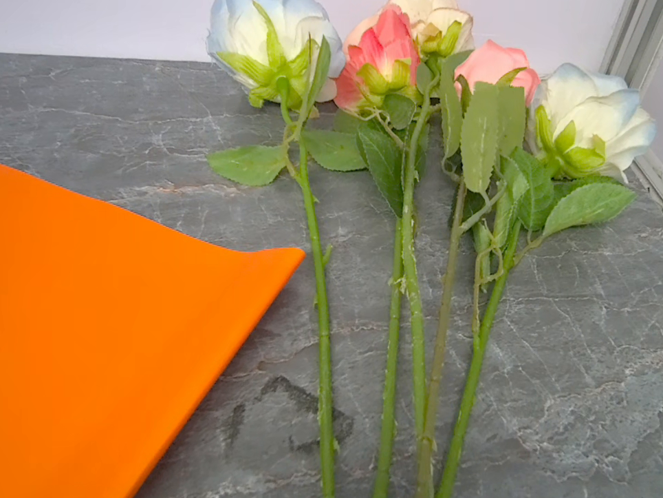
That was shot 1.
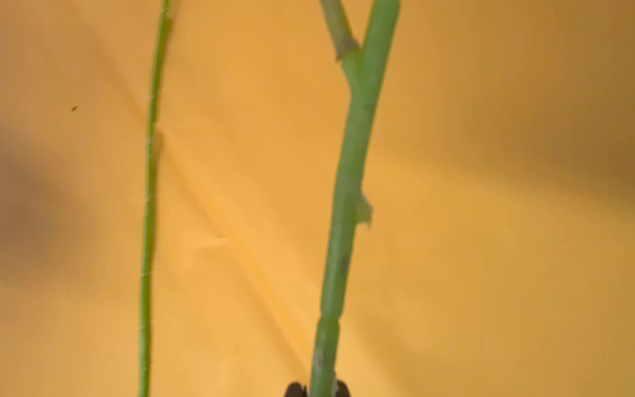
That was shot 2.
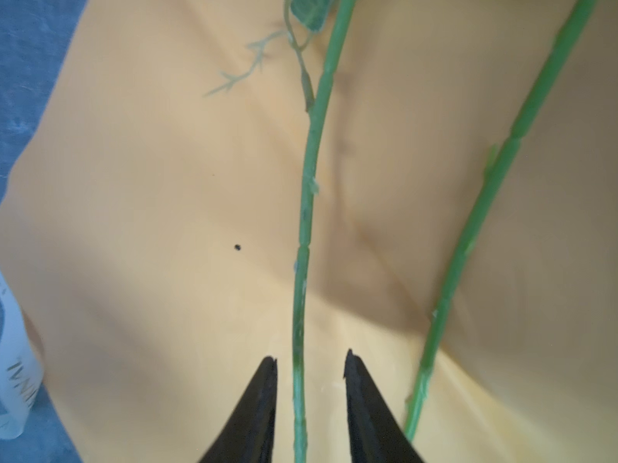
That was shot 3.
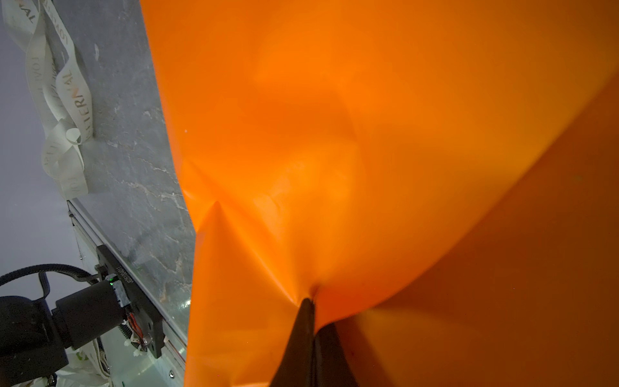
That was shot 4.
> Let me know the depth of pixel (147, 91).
16.4 centimetres
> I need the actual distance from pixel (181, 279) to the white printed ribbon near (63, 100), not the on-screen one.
22.0 centimetres
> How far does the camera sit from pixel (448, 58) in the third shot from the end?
19.4 centimetres
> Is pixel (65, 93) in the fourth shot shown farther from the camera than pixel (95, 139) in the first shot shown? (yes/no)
no
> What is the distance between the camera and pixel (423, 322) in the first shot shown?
22.0 centimetres
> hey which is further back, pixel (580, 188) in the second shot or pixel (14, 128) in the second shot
pixel (14, 128) in the second shot
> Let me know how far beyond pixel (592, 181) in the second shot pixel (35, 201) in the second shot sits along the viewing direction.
14.7 centimetres
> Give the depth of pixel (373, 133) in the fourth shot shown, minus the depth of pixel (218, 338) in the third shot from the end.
-18.1 centimetres
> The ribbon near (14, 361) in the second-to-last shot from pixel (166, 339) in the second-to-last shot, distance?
15.2 centimetres
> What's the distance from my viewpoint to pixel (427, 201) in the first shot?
28.3 centimetres
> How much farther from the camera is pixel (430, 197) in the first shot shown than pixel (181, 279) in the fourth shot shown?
8.4 centimetres
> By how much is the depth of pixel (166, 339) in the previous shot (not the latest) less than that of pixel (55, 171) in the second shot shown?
14.5 centimetres
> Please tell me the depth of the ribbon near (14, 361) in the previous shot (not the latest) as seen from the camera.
20.6 centimetres
